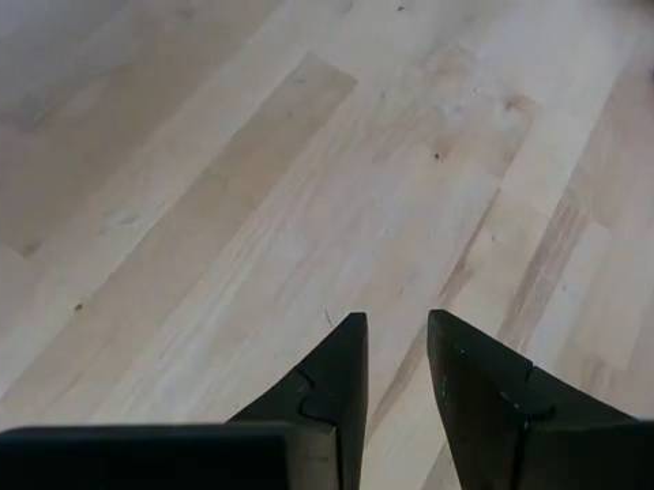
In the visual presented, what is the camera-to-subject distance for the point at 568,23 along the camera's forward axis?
0.41 metres

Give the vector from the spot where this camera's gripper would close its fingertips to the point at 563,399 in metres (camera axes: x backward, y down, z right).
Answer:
(0.048, 0.002, 0.017)

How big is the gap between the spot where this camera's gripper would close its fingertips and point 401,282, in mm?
199

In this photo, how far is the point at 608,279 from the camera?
0.32m

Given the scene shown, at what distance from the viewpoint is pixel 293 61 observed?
0.36m

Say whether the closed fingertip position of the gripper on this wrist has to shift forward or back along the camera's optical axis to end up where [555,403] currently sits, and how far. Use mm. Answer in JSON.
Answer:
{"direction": "back", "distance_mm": 49}

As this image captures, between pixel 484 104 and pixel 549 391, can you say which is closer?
pixel 549 391

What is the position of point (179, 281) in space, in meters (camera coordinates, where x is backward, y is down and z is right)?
(-0.290, 0.023, -0.095)

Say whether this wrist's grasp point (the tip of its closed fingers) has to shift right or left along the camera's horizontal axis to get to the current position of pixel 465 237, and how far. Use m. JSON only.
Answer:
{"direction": "right", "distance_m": 0.086}

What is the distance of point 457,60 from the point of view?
14.90 inches

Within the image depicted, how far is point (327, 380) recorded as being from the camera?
7.0 cm

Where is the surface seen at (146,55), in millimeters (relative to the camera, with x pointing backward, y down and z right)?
(-349, -147, -139)

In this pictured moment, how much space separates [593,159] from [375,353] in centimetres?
25.0

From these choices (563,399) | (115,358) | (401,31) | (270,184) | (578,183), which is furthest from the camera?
(401,31)

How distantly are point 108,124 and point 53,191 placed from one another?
60mm

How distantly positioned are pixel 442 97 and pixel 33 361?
0.34 m

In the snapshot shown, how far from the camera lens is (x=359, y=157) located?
0.34 metres

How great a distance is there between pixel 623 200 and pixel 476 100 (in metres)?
0.15

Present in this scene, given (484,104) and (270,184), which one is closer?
(270,184)

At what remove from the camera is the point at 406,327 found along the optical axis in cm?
29.3

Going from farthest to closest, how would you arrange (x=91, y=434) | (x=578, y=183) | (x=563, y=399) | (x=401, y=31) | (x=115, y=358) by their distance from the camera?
(x=401, y=31)
(x=578, y=183)
(x=115, y=358)
(x=563, y=399)
(x=91, y=434)

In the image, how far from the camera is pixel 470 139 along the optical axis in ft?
1.15

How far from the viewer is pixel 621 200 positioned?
0.34 metres

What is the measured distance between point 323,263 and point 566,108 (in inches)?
10.19

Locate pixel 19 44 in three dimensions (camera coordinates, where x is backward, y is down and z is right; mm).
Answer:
(-341, -150, -228)

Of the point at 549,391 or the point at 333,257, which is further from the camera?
the point at 333,257

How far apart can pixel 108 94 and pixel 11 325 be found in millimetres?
173
